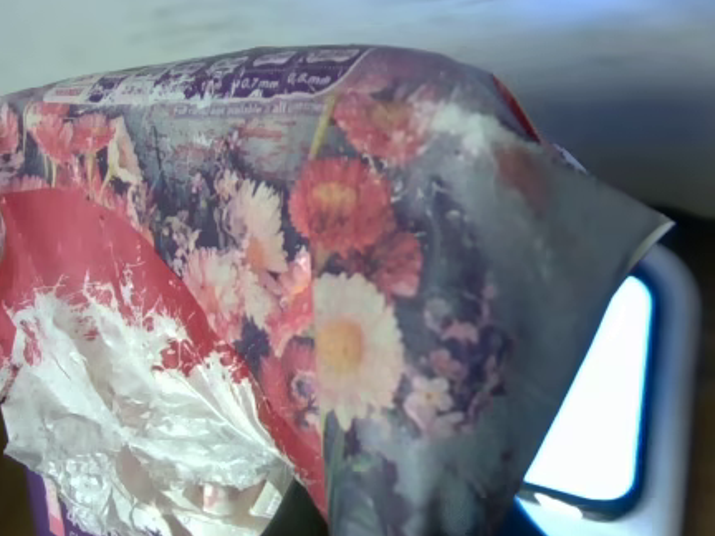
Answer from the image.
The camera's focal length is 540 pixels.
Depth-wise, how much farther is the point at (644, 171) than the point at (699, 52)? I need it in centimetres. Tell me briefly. by 6.3 cm
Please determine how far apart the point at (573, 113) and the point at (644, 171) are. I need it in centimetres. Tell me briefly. I get 4.7 cm.
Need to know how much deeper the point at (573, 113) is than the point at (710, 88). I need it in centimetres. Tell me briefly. 3.5 cm, approximately.
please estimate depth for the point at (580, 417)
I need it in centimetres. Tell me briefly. About 17.3 cm from the camera.
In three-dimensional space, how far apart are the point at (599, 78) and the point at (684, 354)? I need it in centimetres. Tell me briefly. roughly 10.0 cm
